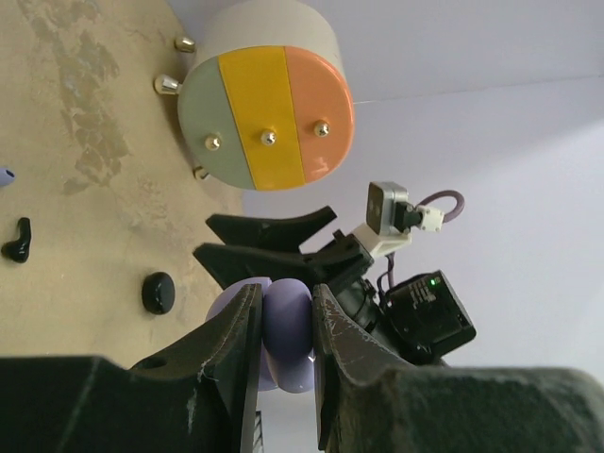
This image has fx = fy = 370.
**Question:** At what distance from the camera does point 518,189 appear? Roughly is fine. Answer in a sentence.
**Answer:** The depth is 88 centimeters.

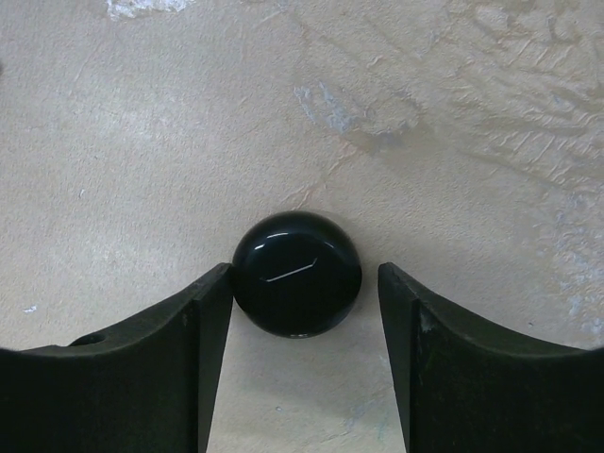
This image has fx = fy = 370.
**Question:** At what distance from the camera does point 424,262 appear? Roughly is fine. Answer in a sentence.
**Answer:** The depth is 15 centimeters.

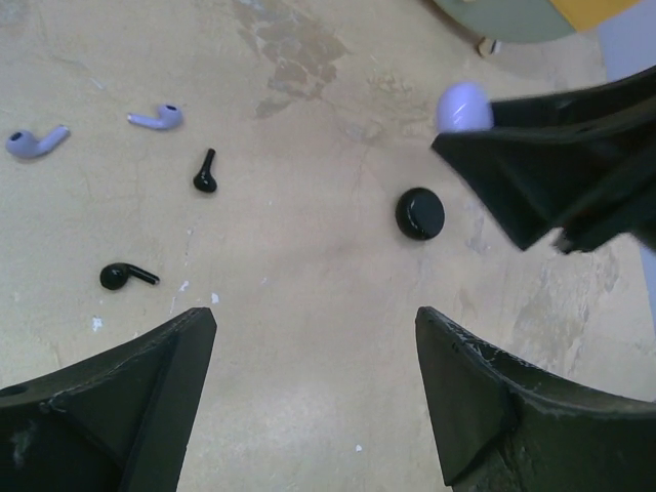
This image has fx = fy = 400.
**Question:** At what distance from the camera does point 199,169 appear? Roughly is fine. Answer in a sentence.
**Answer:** The depth is 28 centimeters.

